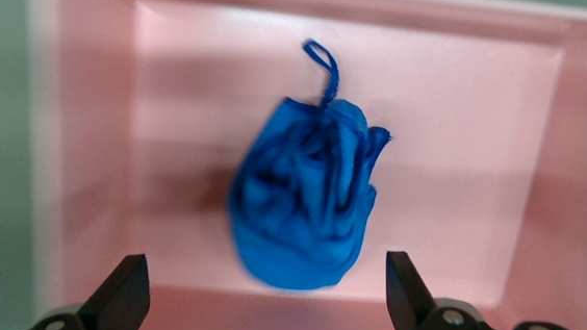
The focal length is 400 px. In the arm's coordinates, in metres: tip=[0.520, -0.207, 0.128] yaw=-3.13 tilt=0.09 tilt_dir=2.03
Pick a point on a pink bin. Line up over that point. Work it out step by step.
Pink bin: at (168, 56)
Going straight down, the gripper lands at: (269, 163)
Offset right in the image: about -0.068 m
Offset up in the image: about 0.075 m
Image right, in the arm's axes = (cos(yaw), sin(yaw)) = (cos(-3.13), sin(-3.13)) = (-1.000, -0.012)
Image up, in the arm's axes = (-sin(yaw), cos(yaw)) = (0.012, -1.000)
Move = offset right * image right + offset up * image up = -0.068 * (-1.000, -0.012) + 0.075 * (0.012, -1.000) = (0.069, -0.074) m
New position = tip + move = (0.520, -0.207) + (0.069, -0.074) = (0.589, -0.281) m
Distance to move = sqrt(0.069^2 + (-0.074)^2) = 0.101 m
Lined up before moving (within 0.02 m)? 0.101 >= 0.02, so no
